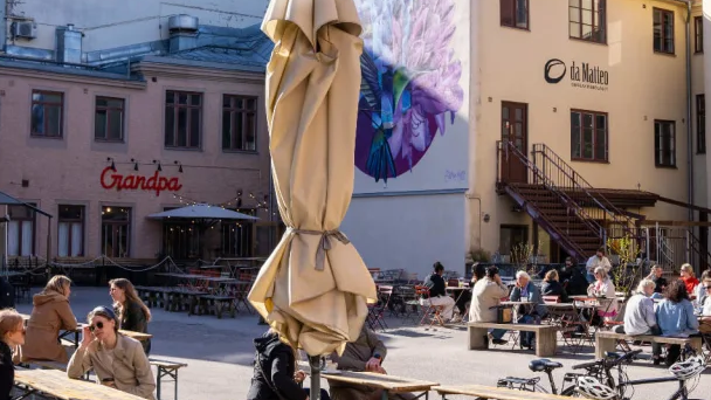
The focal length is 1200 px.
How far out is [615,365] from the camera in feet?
35.9

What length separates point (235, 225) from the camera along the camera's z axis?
38.7 m

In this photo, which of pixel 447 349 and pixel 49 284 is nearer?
pixel 49 284

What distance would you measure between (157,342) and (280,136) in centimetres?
1394

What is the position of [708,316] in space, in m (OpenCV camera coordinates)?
(5.45, 1.81, 18.22)

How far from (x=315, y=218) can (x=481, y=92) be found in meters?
24.9

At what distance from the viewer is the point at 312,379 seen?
7.95 metres

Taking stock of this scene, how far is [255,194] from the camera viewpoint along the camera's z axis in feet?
131

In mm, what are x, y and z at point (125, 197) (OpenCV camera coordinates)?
(-6914, -96, 37655)

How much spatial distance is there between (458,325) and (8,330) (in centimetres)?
1646

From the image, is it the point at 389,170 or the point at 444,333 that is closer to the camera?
the point at 444,333

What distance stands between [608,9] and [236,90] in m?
12.3

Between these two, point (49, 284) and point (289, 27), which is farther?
point (49, 284)

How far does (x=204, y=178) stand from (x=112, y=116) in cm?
336

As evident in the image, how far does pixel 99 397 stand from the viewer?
851cm

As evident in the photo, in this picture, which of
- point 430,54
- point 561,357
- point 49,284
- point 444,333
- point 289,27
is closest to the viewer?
point 289,27

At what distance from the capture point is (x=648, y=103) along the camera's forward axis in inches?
1417

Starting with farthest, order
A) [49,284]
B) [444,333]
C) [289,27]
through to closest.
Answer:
[444,333] → [49,284] → [289,27]

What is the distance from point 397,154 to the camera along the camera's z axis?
112ft

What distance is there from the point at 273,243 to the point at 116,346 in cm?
2846

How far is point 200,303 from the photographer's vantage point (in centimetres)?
2751

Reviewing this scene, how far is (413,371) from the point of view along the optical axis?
16.9 metres

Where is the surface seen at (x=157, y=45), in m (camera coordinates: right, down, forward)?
(-6.80, -5.38, 42.76)
